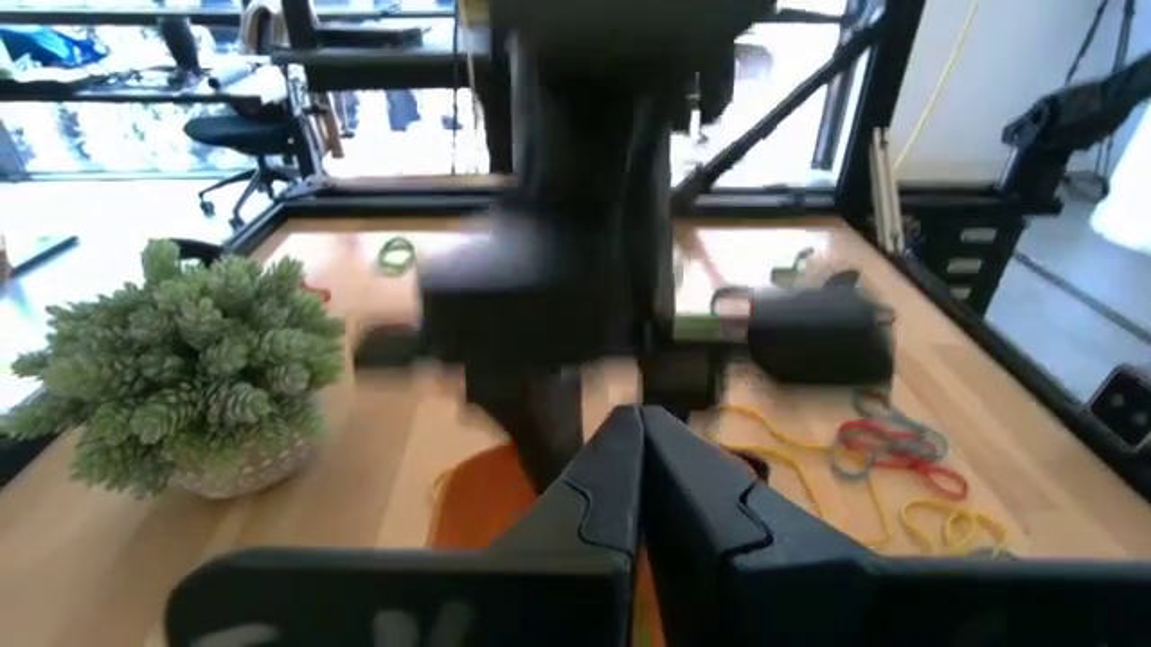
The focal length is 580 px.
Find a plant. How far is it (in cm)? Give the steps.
Position in the image: (182, 365)
Edges: (156, 490), (190, 264)
Size in the image = √((190 - 156)² + (490 - 264)²) = 229 px
Actual size ≈ 11.9 cm
Distance from the camera = focal length × actual size / size in the image = 580 × 11.9 / 229 = 30.1 cm
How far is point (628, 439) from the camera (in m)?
0.088
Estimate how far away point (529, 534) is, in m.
0.061
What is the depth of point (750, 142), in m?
0.700
